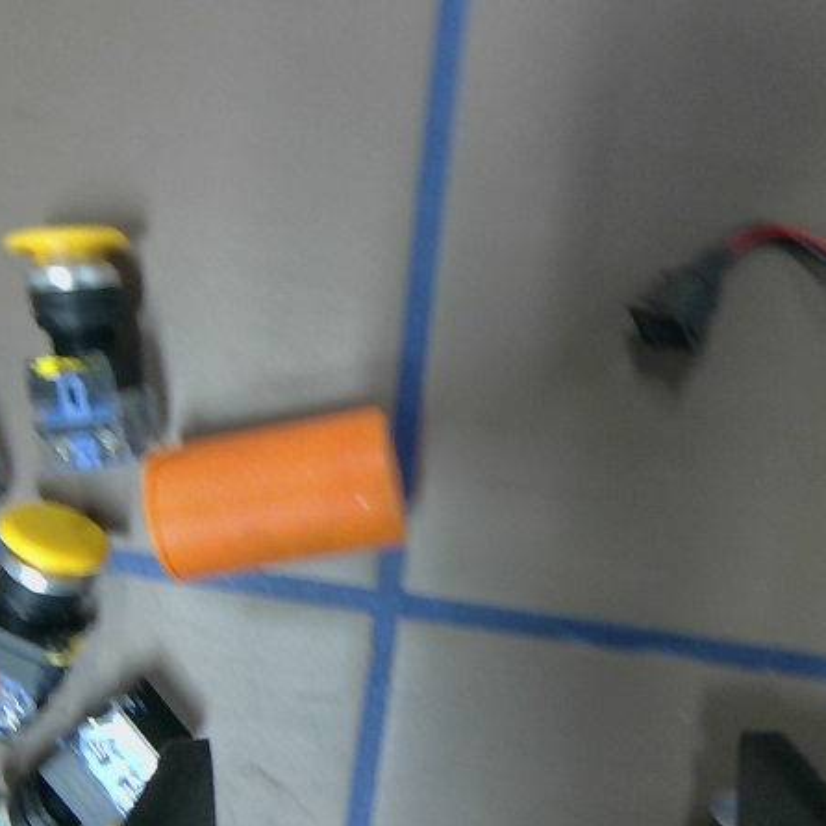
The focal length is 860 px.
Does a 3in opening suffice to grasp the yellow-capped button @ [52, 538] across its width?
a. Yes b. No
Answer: a
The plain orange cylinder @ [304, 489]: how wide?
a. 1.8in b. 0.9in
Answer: a
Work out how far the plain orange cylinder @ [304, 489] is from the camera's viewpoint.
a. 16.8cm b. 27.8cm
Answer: b
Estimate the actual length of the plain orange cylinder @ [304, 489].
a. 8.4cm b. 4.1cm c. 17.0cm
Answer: a
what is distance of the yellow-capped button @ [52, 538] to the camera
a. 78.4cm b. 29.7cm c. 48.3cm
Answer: b
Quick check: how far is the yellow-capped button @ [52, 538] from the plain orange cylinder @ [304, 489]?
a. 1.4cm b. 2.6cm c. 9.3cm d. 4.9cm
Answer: c
